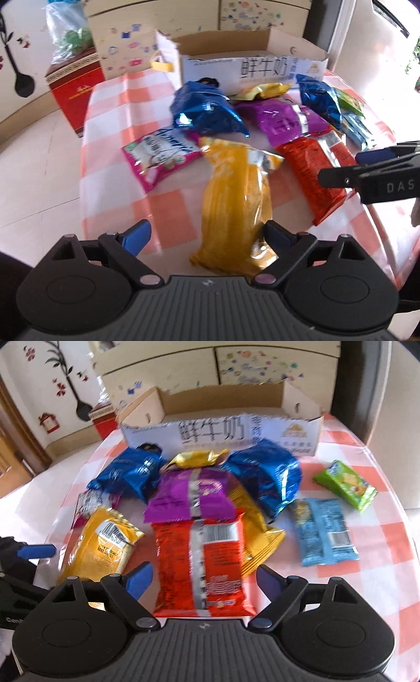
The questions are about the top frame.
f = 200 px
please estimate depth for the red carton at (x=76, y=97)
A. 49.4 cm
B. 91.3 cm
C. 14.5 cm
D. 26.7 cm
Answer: A
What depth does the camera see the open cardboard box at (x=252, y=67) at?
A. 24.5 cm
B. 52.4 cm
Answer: A
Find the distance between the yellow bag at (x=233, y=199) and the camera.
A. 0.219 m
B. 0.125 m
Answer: B
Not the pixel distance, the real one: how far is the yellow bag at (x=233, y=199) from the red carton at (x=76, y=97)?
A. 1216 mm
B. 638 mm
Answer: B
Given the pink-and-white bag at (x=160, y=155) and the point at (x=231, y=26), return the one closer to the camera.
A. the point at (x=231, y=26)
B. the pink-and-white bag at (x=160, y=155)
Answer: B
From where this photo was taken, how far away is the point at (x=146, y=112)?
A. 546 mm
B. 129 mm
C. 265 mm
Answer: C
